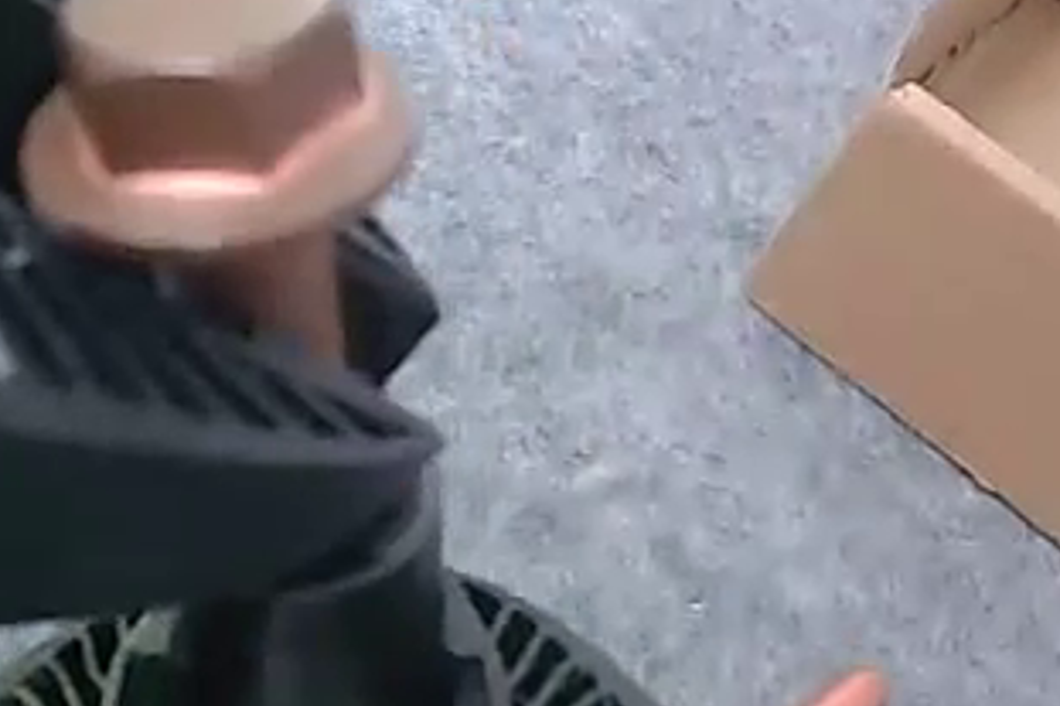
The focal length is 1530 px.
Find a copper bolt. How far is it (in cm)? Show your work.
Location: (219, 121)
Edges: (63, 68), (393, 178)
Size in the image = √((393 - 63)² + (178 - 68)²) = 348 px
Physical size ≈ 1.8 cm
Depth = focal length × physical size / size in the image = 1530 × 1.8 / 348 = 7.9 cm
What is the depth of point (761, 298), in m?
0.344
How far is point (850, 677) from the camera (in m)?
0.289
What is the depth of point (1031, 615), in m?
0.319
